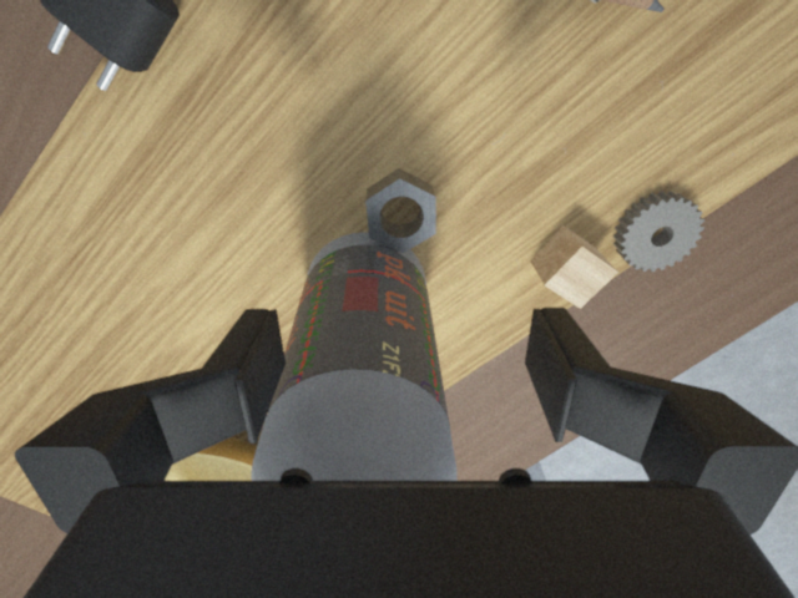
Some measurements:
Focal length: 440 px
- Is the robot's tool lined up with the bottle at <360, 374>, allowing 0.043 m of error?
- yes
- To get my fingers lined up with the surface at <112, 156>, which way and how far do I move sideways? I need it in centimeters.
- About 13.5 cm left.
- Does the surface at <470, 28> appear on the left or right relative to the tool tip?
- Looks like right.
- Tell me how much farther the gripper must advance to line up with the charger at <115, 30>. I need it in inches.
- 3.3 in from the fingertips.
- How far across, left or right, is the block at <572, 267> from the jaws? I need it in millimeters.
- From here, 82 mm right.
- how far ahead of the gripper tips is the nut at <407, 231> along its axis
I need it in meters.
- It's 0.106 m.
